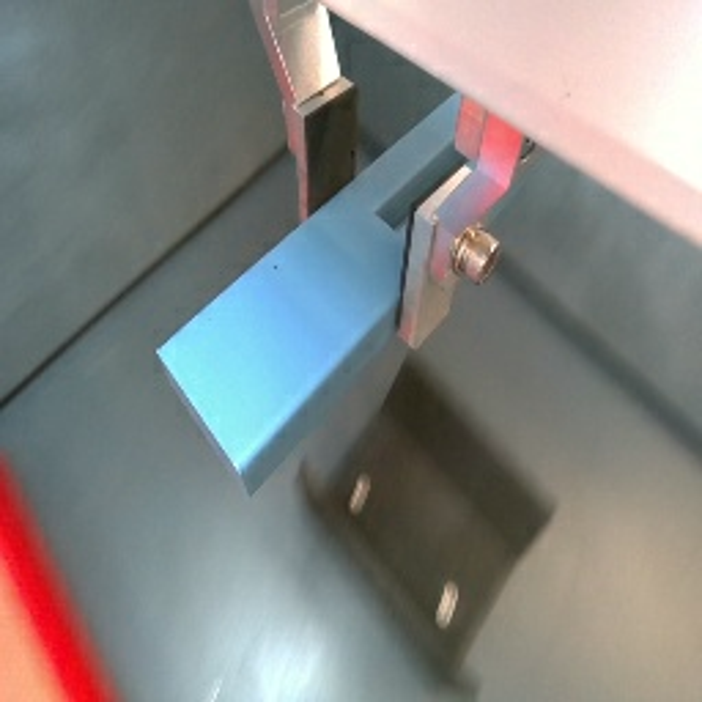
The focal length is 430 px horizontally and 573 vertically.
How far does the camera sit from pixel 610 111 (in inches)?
2.42

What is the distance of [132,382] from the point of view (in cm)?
33.6

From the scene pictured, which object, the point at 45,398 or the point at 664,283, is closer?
the point at 664,283

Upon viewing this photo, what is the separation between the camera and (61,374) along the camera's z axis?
0.338 meters

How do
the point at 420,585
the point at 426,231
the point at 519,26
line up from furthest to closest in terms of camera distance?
1. the point at 420,585
2. the point at 426,231
3. the point at 519,26

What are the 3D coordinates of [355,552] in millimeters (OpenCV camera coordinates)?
(8, 98, 283)

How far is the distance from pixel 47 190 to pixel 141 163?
2.70 inches

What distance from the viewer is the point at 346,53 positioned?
0.417 metres

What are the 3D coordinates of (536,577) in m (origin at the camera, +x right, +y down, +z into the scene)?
(0.129, 0.112, 0.285)

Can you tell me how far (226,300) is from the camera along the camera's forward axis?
13.8 centimetres

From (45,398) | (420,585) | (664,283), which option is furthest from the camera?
(45,398)

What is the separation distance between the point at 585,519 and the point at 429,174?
234mm

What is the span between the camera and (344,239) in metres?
0.149

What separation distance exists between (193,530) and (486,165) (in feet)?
0.873

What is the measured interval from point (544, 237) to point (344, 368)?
279 millimetres

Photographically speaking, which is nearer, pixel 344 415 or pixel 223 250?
pixel 344 415

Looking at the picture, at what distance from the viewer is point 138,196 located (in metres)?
0.352

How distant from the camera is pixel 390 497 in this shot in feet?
0.973

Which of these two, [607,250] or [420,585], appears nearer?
[420,585]

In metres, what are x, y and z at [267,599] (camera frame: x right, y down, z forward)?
(-0.049, 0.121, 0.281)

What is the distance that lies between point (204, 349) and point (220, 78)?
0.309 meters

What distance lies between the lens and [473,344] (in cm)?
34.6

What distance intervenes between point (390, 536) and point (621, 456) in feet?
0.584
